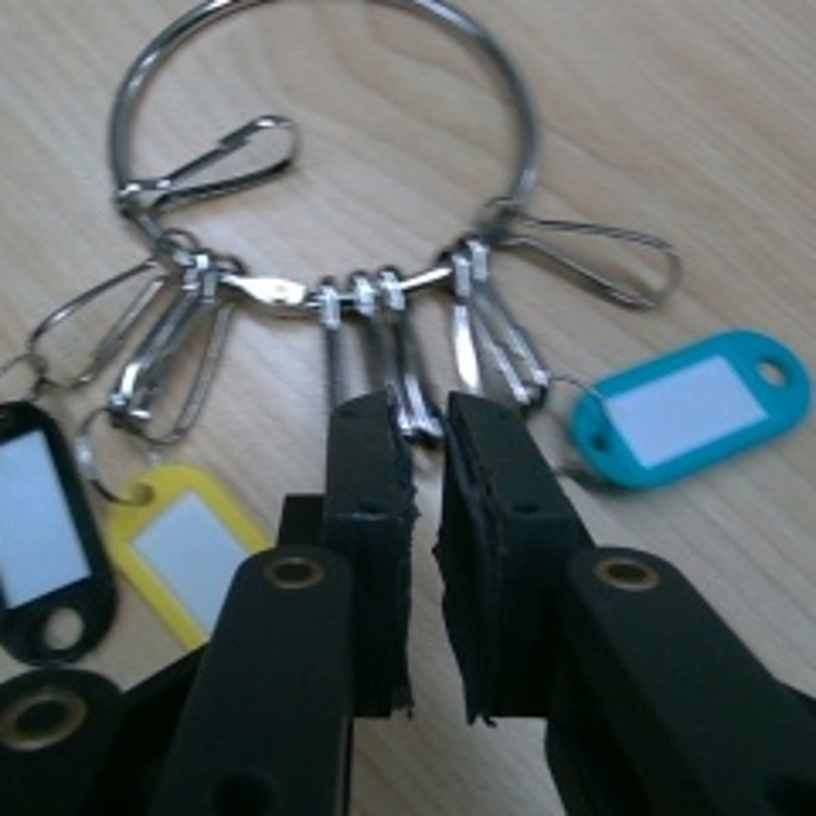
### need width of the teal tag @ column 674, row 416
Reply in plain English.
The true width of the teal tag @ column 674, row 416 is 22 millimetres.

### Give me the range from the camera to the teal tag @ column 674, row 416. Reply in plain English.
Judging by eye, the teal tag @ column 674, row 416 is 131 millimetres from the camera.

